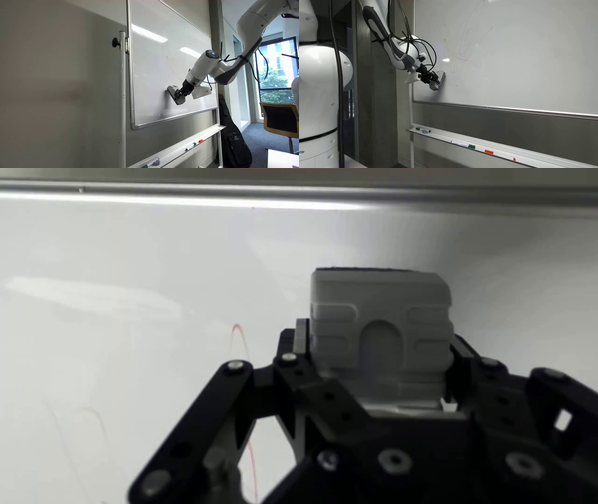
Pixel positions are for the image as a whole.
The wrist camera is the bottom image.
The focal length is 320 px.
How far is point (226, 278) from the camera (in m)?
0.26
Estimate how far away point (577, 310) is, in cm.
20.6
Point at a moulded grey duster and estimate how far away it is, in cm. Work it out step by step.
Pixel: (379, 308)
Edge pixels: (309, 334), (450, 342)
Size in pixels = √((450 − 309)² + (342 − 334)²) = 141 px
True size ≈ 6.0 cm
Distance from the camera = focal length × true size / size in pixels = 320 × 6.0 / 141 = 13.6 cm
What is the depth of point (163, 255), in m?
0.27
